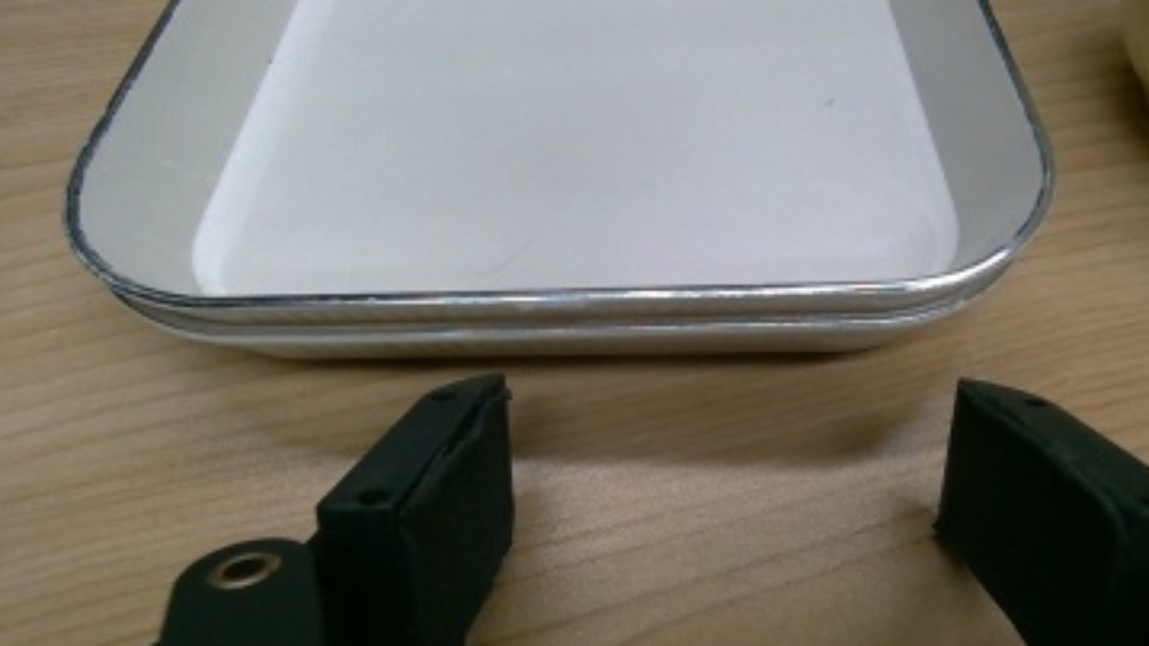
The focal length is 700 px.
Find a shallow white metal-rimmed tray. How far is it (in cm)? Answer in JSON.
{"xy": [392, 177], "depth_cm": 13.5}
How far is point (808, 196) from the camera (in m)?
0.132
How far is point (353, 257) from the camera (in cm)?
12.6
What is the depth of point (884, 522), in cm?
10.5
